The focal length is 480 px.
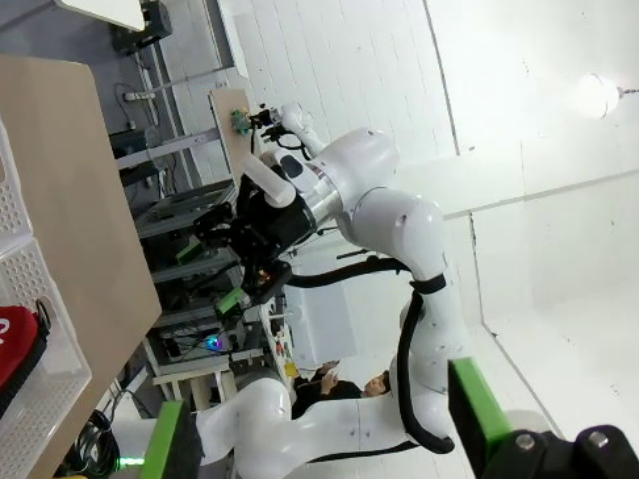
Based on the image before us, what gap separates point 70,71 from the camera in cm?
83.6

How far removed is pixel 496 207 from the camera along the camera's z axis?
466.2 centimetres

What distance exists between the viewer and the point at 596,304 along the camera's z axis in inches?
186.90

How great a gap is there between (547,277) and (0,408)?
211.37 inches

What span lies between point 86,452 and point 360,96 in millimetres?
3985

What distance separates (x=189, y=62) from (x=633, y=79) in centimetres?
453.1

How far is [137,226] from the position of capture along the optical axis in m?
2.54

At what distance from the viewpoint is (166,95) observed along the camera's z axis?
12.890 feet

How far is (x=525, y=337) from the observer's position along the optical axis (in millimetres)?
4613

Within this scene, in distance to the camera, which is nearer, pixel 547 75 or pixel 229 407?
pixel 229 407

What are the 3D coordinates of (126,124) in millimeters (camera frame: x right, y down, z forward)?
(-1427, -864, 3295)

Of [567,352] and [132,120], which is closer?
[132,120]

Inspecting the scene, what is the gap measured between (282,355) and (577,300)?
12.867ft

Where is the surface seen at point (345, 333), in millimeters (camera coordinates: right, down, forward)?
(152, 551, 2766)

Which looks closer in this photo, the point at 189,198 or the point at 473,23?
the point at 189,198

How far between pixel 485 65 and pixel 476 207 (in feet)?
4.66

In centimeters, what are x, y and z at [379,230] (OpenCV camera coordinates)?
(8.4, -1.2, 66.9)

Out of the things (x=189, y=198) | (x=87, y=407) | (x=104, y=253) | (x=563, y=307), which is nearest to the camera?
(x=87, y=407)

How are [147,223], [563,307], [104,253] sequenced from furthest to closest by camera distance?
[563,307], [147,223], [104,253]

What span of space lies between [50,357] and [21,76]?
1.506 ft

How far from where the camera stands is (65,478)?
661 mm

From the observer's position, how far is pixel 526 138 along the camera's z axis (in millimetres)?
4436

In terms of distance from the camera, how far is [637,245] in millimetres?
4787
